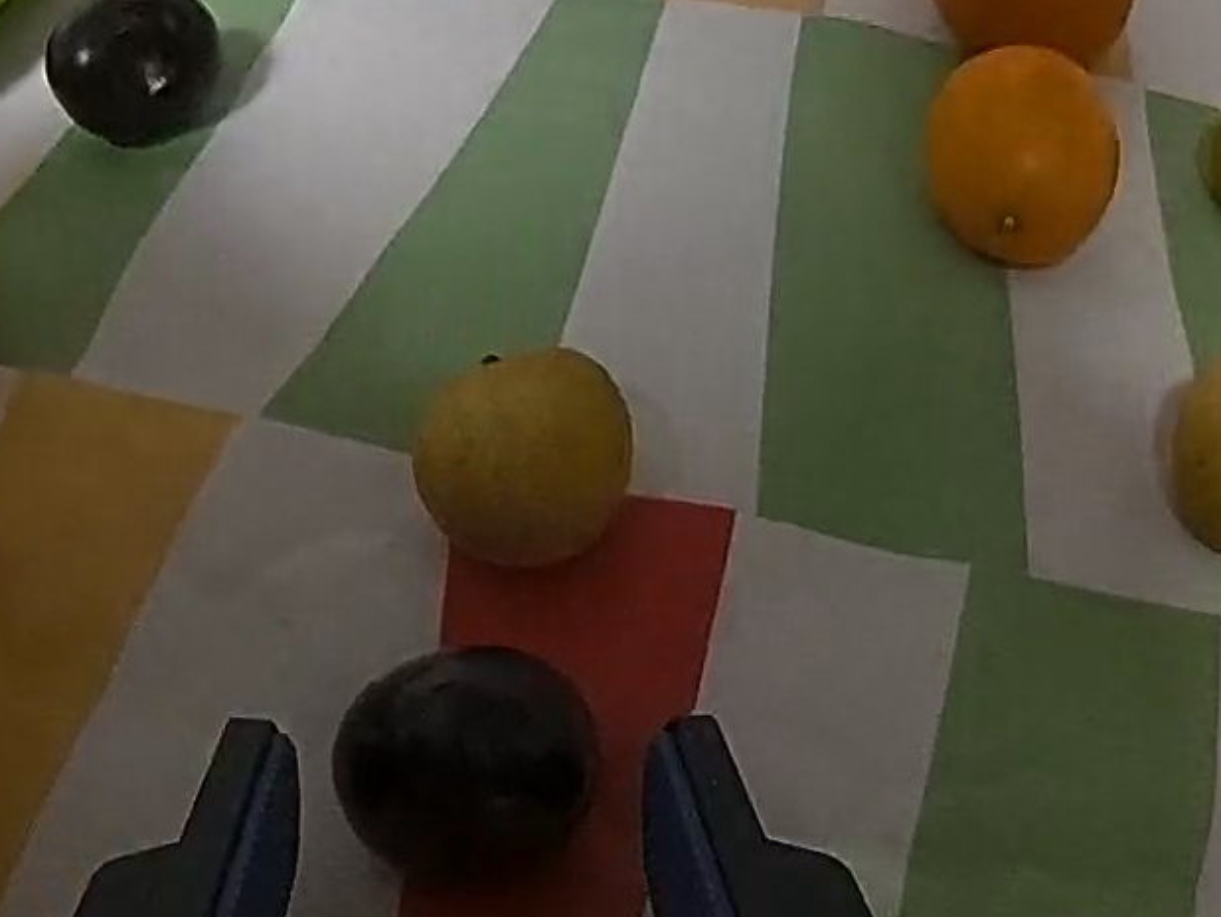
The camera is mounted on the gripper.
1. On the screen, which way vertically is the dark fruit at (467, 755) from the orange fruit at (1016, 139)? Up or down?
down
2. one word, left or right: which side of the dark fruit at (467, 755) is the orange fruit at (1016, 139) on in the picture?
right
3. Would a 1.1 cm gap between the fingers be wide enough for the dark fruit at (467, 755)? True or false?
false
